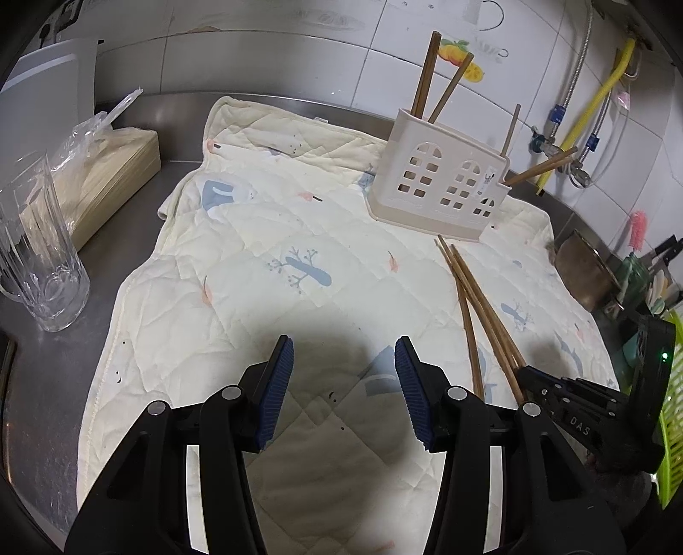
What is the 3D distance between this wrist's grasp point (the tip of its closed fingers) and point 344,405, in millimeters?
58

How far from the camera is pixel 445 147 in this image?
26.1cm

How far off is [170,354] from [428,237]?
0.323 m

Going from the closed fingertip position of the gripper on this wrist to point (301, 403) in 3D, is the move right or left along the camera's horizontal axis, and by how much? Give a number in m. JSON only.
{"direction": "left", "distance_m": 0.027}

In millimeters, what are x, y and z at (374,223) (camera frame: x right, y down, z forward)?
(39, -67, 330)

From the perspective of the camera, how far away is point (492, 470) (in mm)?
136

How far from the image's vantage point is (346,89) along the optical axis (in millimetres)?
330

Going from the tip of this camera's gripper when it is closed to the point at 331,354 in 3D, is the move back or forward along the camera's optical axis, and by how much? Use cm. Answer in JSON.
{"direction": "forward", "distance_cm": 5.4}

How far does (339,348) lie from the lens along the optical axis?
0.623 ft

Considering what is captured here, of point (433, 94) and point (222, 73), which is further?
point (433, 94)

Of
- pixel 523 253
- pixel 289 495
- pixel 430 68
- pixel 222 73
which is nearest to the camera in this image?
pixel 289 495

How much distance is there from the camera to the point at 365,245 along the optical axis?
11.37 inches

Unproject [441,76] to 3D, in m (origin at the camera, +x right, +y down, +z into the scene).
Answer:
(0.158, -0.323, 0.314)

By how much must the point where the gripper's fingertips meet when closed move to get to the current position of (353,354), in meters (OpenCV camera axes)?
(0.007, 0.023, 0.059)

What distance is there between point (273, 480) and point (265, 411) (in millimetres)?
83

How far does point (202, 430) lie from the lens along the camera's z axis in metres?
0.057

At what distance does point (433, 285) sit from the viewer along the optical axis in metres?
0.273

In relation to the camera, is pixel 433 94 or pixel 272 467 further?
pixel 433 94

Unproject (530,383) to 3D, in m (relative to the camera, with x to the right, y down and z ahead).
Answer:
(0.173, 0.099, 0.184)

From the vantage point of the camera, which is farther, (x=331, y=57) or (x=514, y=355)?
(x=331, y=57)

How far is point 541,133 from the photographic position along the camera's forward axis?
370 millimetres

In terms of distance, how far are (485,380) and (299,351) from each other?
16.5 cm

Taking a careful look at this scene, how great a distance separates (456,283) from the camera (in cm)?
28.6

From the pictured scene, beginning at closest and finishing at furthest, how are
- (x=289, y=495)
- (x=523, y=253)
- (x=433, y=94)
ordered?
(x=289, y=495) → (x=433, y=94) → (x=523, y=253)

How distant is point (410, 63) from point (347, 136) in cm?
16.7

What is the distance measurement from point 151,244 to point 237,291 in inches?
4.77

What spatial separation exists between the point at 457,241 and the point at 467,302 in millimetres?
131
